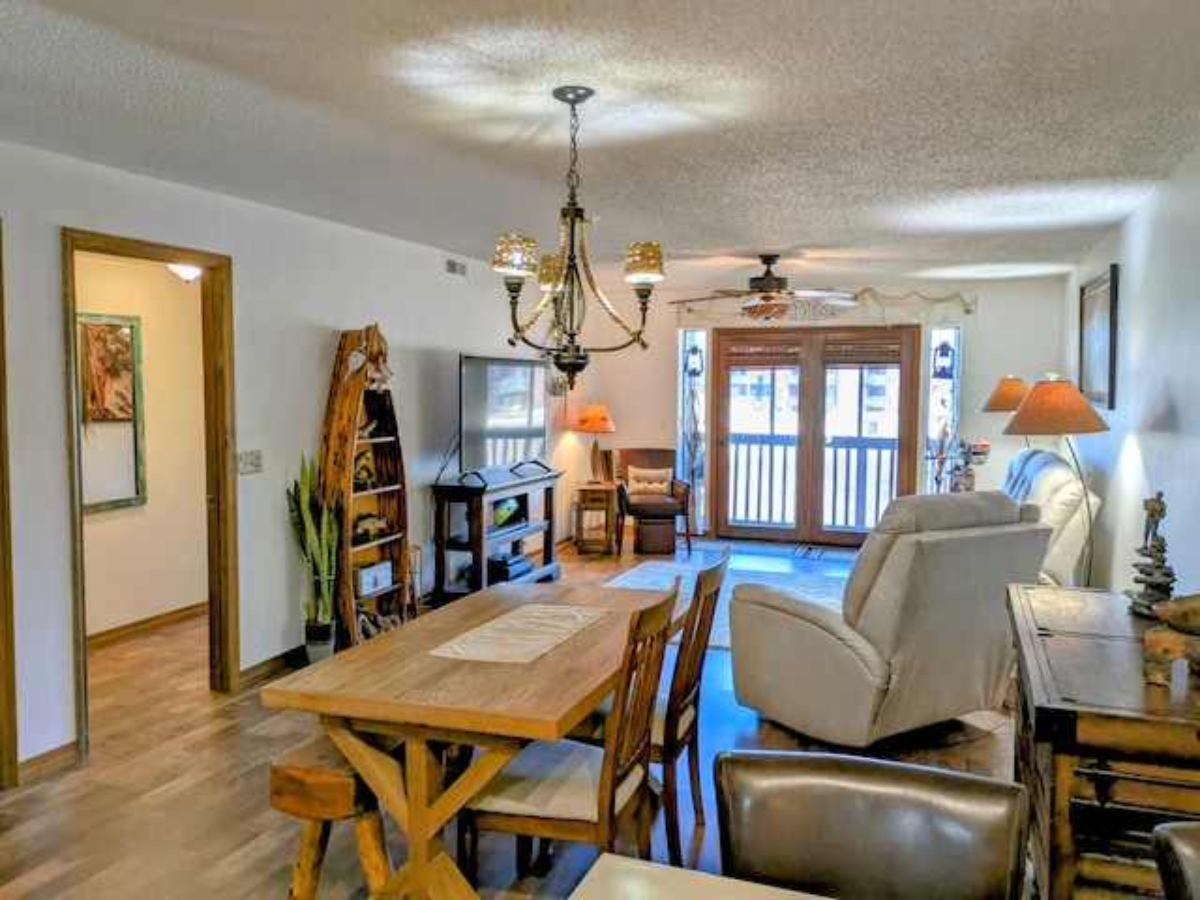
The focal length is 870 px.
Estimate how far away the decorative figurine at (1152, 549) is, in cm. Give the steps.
Edge pixels: (1163, 493), (1139, 616)
Actual size ≈ 33.9 cm
Size in the image = √((1163 - 1139)² + (616 - 493)²) = 125 px
Depth = focal length × actual size / size in the image = 870 × 33.9 / 125 = 235.9 cm
